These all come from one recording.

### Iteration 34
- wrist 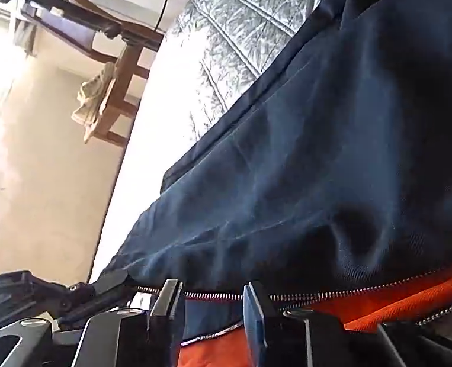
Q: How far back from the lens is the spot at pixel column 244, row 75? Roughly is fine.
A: 423 millimeters

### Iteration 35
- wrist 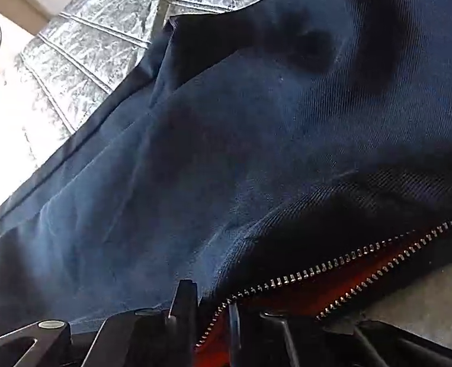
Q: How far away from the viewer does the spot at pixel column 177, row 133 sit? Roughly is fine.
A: 219 millimeters
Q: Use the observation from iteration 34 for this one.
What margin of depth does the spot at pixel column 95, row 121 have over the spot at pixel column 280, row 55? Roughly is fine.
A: 1284 millimeters
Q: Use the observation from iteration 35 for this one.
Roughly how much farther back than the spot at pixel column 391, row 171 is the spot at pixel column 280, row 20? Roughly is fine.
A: 91 millimeters
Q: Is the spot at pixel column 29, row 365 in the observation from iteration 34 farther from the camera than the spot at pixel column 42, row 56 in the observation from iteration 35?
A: No
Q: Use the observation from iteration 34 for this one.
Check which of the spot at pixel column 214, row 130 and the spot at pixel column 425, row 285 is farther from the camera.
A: The spot at pixel column 214, row 130
